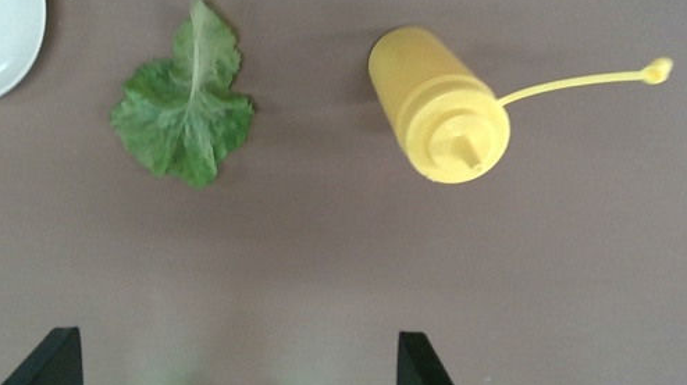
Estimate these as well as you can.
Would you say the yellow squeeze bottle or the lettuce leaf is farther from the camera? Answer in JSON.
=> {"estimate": "lettuce leaf"}
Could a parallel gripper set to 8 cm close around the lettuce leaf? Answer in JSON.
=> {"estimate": false}
